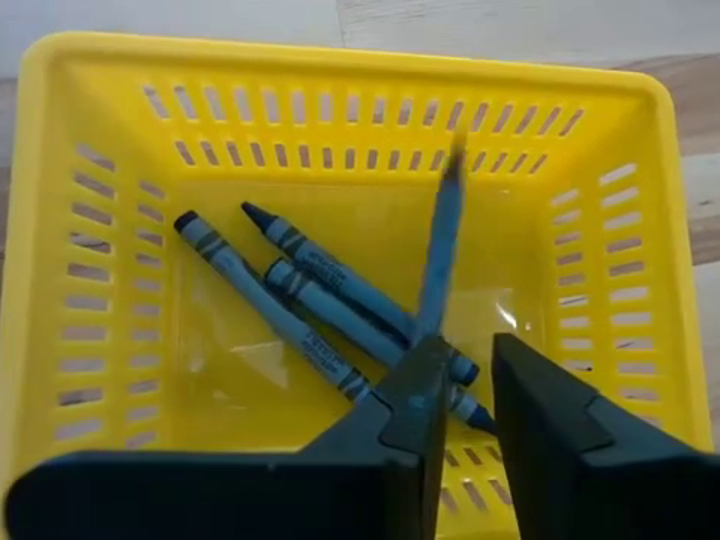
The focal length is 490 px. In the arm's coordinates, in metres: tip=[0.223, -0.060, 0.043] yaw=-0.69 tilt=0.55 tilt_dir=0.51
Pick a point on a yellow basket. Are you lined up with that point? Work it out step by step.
Yellow basket: pixel (321, 195)
Where the gripper would land: (423, 356)
Offset right in the image ~ -0.035 m
Offset up in the image ~ 0.054 m
Image right, in the arm's axes = (cos(yaw), sin(yaw)) = (cos(-0.69), sin(-0.69)) = (0.771, -0.637)
Image up, in the arm's axes = (-sin(yaw), cos(yaw)) = (0.637, 0.771)
Move = offset right * image right + offset up * image up = -0.035 * (0.771, -0.637) + 0.054 * (0.637, 0.771) = (0.007, 0.064) m
Target = tip + move = (0.223, -0.060) + (0.007, 0.064) = (0.230, 0.004) m
Distance to move = sqrt(0.007**2 + 0.064**2) = 0.064 m
Lined up (within 0.02 m)? 0.064 >= 0.02, so no
